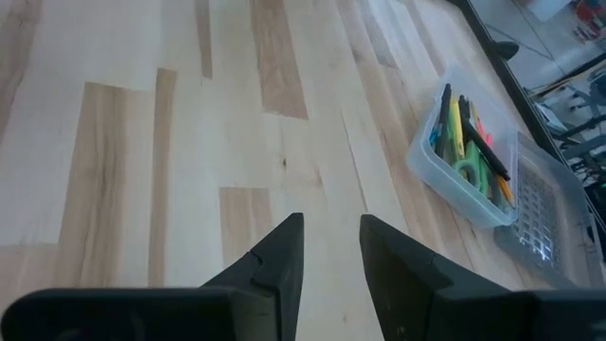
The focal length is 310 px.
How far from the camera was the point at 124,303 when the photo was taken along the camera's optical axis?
0.035 meters

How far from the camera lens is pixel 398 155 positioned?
0.337 meters

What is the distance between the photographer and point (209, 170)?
22.1cm

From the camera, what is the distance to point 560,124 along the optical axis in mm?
3094

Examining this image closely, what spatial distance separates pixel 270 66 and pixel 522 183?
1.258ft

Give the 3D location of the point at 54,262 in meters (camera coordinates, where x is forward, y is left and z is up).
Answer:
(0.157, 0.129, -0.047)

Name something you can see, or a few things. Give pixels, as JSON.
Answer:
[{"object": "scissors", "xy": [466, 172]}]

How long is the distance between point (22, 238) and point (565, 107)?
14.501 ft

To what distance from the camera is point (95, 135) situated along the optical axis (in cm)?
19.4

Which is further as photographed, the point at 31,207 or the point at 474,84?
the point at 474,84

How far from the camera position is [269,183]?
0.241 metres

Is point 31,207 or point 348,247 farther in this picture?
point 348,247

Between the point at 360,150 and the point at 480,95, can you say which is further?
the point at 480,95

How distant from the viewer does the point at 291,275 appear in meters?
0.072

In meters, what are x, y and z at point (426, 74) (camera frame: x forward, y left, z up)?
(0.462, -0.186, 0.148)

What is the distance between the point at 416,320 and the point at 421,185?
0.946 feet

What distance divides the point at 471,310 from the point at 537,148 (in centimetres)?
52.1

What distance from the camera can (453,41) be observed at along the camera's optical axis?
0.585 m
